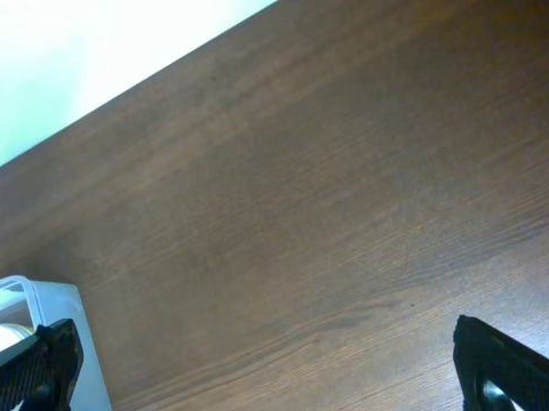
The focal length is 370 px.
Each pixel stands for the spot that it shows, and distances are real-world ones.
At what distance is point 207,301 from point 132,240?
0.13 metres

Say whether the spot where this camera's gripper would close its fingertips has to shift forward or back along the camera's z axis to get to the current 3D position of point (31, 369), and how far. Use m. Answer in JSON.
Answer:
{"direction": "back", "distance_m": 0.021}

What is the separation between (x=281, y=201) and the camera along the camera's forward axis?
458mm

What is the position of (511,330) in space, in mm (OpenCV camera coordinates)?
(245, 130, 391)

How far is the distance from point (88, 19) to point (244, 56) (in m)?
0.20

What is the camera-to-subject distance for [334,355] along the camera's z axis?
1.363ft

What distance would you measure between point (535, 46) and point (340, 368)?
1.425ft

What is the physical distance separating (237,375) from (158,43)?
43.3 centimetres

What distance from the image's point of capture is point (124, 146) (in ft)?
1.68

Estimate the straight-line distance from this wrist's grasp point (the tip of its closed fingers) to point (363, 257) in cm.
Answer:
35.2

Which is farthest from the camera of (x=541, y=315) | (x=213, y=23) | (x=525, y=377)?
(x=213, y=23)

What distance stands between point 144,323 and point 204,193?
0.18 meters

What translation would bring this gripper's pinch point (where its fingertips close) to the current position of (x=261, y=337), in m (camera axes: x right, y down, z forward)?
(-0.011, 0.119, 0.337)

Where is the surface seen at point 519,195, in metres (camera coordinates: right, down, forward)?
(0.268, -0.011, 0.414)

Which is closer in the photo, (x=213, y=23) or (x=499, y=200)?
(x=499, y=200)

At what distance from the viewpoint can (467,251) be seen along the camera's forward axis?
41.2 centimetres

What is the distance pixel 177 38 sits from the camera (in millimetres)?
494

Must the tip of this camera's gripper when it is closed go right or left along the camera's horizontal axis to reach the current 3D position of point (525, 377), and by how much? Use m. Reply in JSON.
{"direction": "right", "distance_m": 0.052}

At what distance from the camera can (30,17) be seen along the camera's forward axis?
38.0 centimetres

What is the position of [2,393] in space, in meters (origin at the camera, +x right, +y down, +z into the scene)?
(-0.050, 0.035, 0.066)

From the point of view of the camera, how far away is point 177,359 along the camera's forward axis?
1.455ft

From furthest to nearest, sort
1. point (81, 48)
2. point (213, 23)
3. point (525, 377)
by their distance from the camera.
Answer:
point (213, 23)
point (81, 48)
point (525, 377)

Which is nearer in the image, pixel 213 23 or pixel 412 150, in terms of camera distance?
pixel 412 150

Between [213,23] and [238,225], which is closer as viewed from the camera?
[238,225]

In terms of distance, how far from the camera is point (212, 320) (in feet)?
1.46

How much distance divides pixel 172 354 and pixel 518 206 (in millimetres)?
431

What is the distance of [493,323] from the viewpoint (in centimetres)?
39.5
